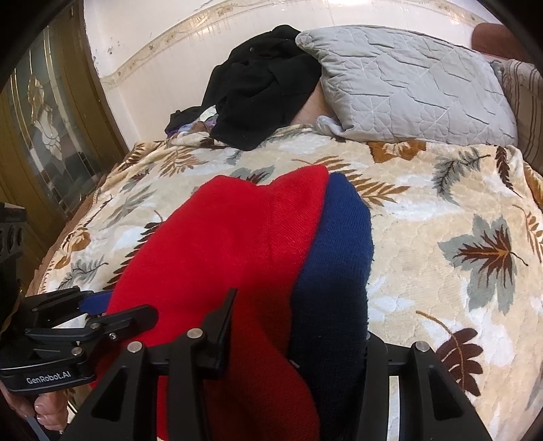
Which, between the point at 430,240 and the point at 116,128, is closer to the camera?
the point at 430,240

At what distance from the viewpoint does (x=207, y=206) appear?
20.7 cm

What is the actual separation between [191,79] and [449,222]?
107.5 centimetres

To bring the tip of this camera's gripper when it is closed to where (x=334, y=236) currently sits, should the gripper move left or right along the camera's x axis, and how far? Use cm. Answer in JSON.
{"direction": "right", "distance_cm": 3.2}

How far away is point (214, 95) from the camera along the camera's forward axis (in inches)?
24.41

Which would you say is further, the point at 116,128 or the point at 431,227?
the point at 116,128

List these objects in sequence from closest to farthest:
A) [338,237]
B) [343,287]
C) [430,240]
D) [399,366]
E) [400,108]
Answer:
[399,366], [343,287], [338,237], [430,240], [400,108]

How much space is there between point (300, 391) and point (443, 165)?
1.262 ft

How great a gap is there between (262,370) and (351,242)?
0.260ft

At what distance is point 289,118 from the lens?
18.98 inches

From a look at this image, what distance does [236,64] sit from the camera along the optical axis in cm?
48.0

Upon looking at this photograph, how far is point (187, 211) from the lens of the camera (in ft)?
0.667

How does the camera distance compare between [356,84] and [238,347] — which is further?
[356,84]

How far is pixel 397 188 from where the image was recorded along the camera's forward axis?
252 millimetres

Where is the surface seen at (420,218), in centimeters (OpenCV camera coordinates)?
(17.5, -2.5, 20.7)

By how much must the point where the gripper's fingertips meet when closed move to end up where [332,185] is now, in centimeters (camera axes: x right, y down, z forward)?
(4.2, -7.8, 2.2)

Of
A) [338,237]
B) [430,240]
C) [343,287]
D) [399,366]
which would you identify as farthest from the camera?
[430,240]

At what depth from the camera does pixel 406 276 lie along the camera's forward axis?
16.6cm

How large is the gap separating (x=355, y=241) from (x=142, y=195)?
1.485 ft

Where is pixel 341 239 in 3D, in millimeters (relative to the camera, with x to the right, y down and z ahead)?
(36, 0, 111)

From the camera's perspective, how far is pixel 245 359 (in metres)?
0.071

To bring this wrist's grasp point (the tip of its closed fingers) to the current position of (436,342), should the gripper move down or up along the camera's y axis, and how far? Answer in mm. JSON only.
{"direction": "down", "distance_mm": 45}

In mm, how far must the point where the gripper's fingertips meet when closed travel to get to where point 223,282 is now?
37

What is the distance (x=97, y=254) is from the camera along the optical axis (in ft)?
0.925

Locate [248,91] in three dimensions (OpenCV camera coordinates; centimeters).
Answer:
(-6.9, -38.2, 43.8)

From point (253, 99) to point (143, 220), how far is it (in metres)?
0.382

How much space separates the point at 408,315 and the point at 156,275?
201mm
